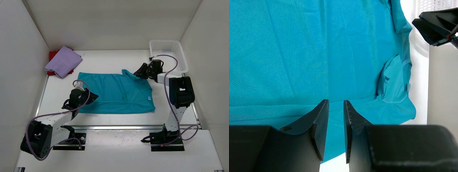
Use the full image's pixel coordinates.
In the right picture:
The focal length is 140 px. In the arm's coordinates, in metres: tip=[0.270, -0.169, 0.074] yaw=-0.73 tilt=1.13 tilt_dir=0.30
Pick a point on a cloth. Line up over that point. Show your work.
Cloth: pixel (335, 107)
Spot straight below the gripper: (304, 99)
Gap right in the picture ≈ 0.057 m
Gap up in the picture ≈ -0.016 m
Picture right, in the arm's axes = (cos(yaw), sin(yaw)) = (cos(-0.73), sin(-0.73)) = (0.745, -0.667)
Picture up, in the arm's axes = (-sin(yaw), cos(yaw)) = (0.667, 0.745)
Move = gap right × picture right + gap up × picture up = 0.057 × (0.745, -0.667) + (-0.016) × (0.667, 0.745) = (0.032, -0.050) m
Target = tip + move = (0.270, -0.169) + (0.032, -0.050) = (0.302, -0.219) m
Distance to move = √(0.032² + (-0.050)²) = 0.059 m
Lined up before the move (within 0.02 m)? 0.059 ≥ 0.02, so no
